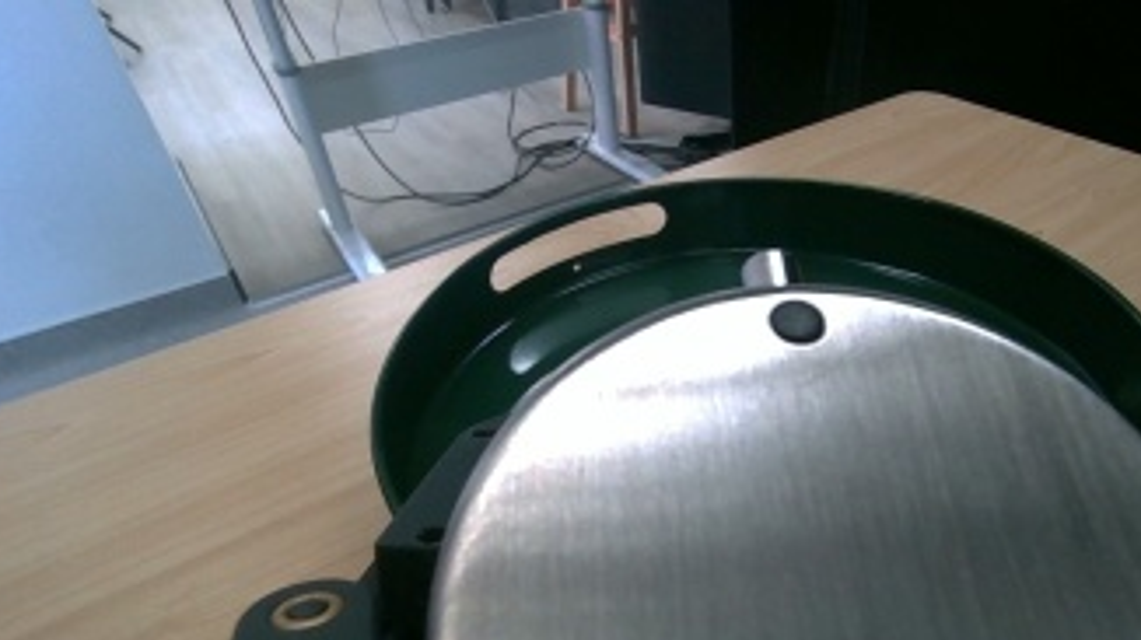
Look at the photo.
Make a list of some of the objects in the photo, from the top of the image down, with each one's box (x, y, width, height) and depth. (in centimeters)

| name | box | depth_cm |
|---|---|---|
| white metal table frame | [256, 0, 406, 280] | 167.0 |
| black cable | [224, 0, 368, 206] | 221.2 |

